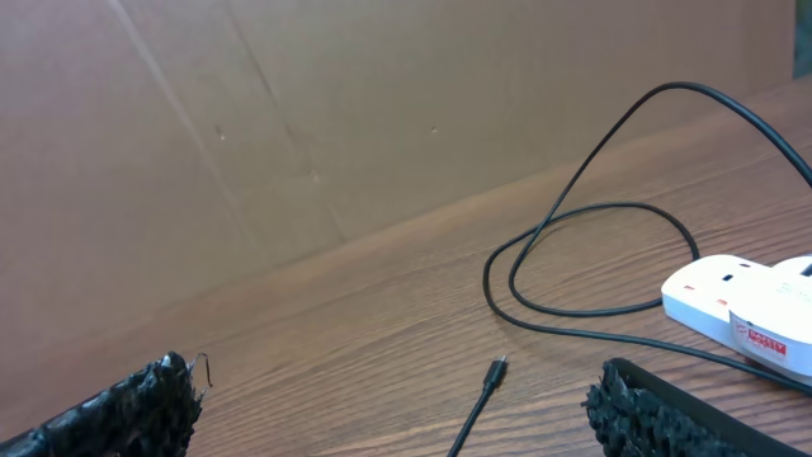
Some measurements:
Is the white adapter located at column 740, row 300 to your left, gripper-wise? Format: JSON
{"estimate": false}
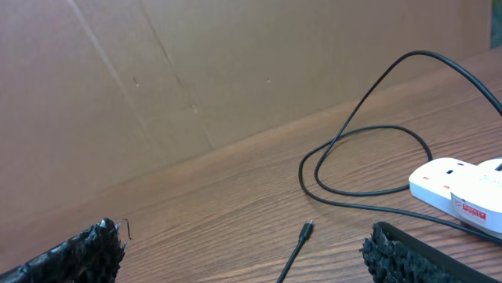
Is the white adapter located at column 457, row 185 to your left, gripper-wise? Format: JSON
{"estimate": false}
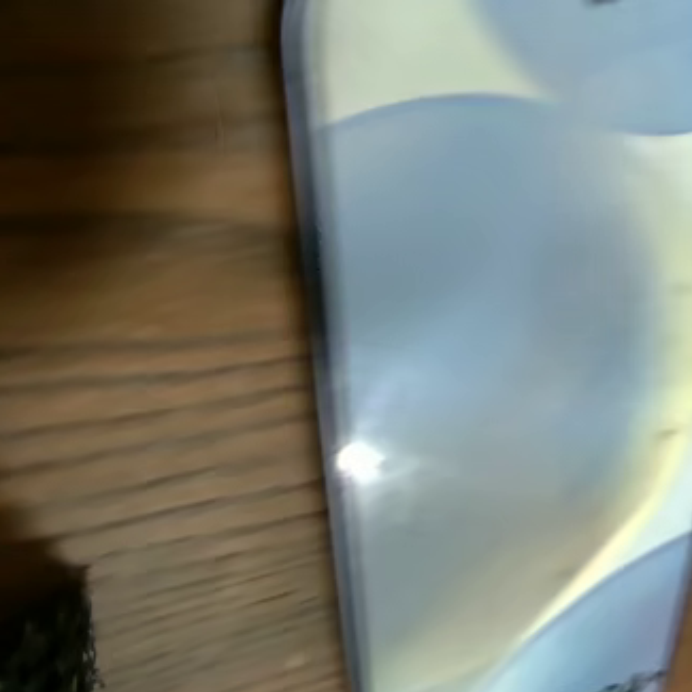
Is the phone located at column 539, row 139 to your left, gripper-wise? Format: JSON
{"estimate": false}
